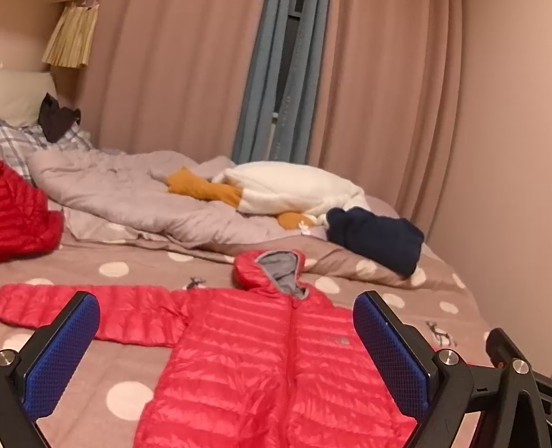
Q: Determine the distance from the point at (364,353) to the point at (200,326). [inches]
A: approximately 11.5 inches
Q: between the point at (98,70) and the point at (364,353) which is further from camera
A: the point at (98,70)
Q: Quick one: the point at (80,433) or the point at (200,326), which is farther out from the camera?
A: the point at (200,326)
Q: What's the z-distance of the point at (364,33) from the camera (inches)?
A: approximately 52.9 inches
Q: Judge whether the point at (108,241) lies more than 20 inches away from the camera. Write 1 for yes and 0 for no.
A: 1
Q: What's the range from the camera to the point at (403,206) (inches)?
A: approximately 66.1 inches
